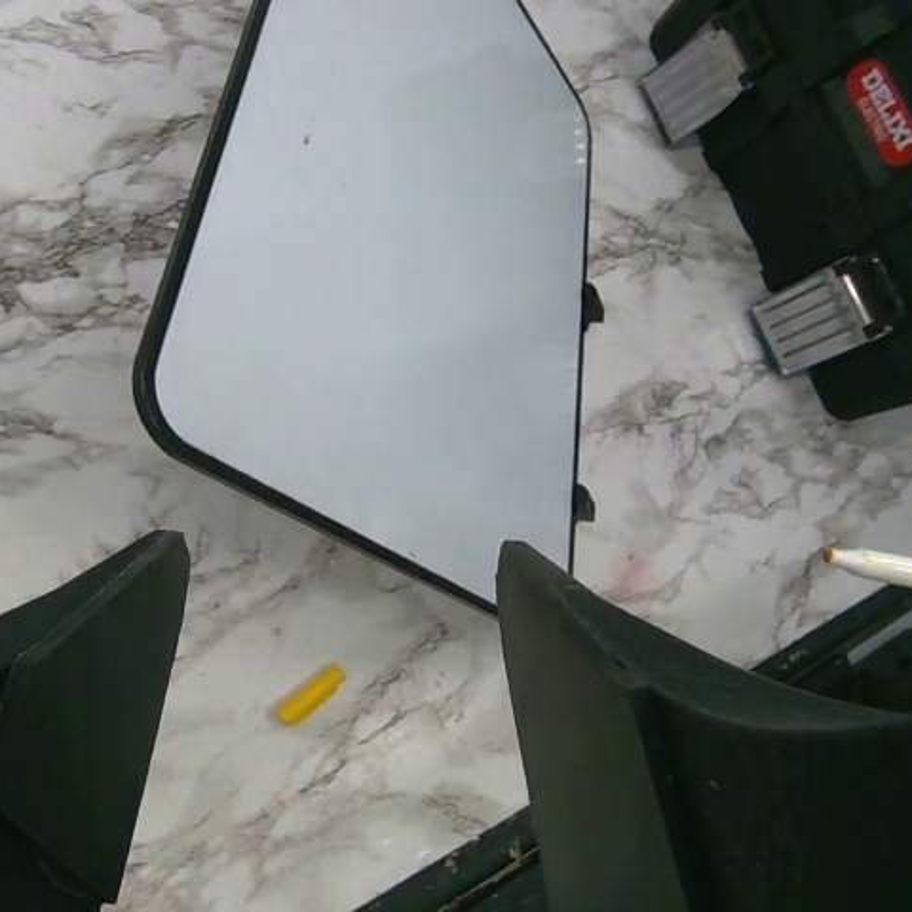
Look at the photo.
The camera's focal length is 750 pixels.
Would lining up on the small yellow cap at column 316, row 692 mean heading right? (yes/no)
no

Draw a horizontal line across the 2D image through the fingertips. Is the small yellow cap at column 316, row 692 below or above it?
below

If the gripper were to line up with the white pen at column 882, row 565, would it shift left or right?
right

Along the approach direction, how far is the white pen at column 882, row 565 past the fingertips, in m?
0.026

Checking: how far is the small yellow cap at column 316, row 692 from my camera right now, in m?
0.402

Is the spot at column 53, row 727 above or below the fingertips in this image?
below

